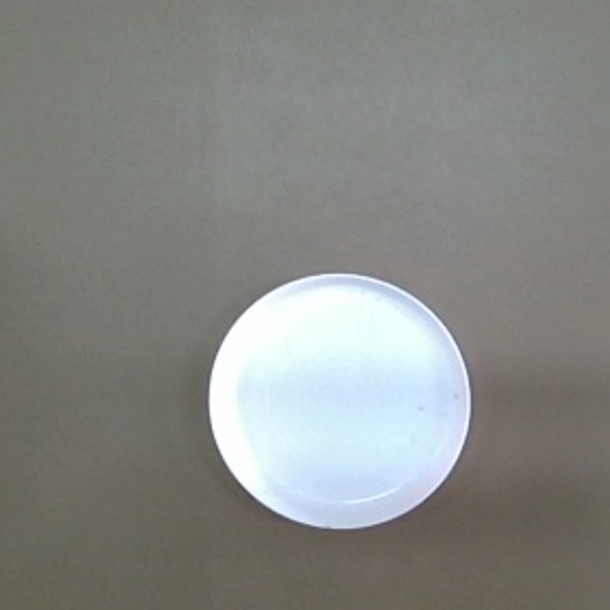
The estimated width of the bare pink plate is 18.7 centimetres.
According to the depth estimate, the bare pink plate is 60.4 centimetres from the camera.
